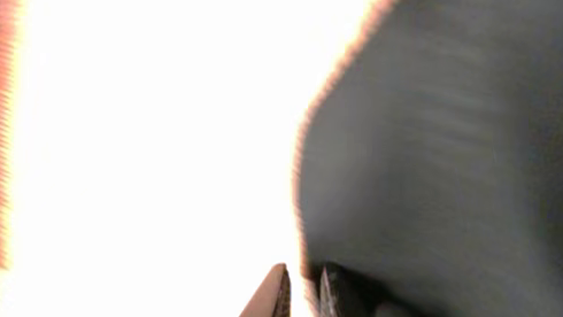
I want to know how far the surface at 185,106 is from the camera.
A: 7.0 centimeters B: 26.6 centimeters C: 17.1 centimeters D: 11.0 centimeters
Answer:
D
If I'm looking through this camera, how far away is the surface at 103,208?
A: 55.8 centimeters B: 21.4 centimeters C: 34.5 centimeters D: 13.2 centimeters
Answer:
D
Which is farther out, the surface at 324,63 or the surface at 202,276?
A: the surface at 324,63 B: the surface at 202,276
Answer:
B
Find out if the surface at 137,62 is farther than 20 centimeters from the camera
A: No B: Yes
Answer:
A
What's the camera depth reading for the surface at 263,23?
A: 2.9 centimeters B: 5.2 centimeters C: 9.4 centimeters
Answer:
C
